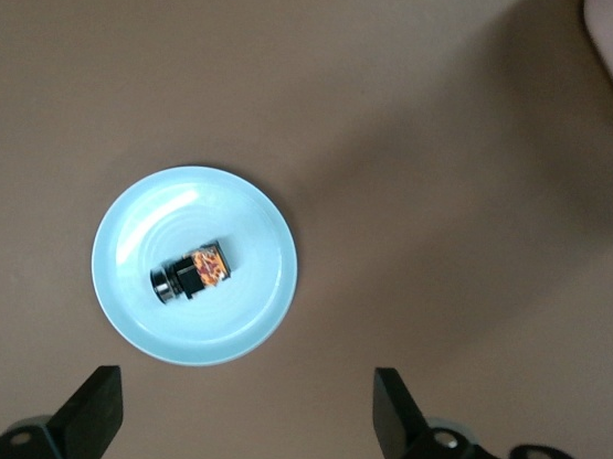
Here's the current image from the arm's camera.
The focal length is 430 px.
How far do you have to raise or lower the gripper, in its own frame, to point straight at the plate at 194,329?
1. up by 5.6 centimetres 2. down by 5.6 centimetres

2

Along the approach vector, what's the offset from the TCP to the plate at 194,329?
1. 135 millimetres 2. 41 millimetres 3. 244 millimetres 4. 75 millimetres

3

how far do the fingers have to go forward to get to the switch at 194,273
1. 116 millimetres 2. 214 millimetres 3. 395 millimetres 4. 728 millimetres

2

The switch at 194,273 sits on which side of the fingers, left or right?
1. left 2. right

1

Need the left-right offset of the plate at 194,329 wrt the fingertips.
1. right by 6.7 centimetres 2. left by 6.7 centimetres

2

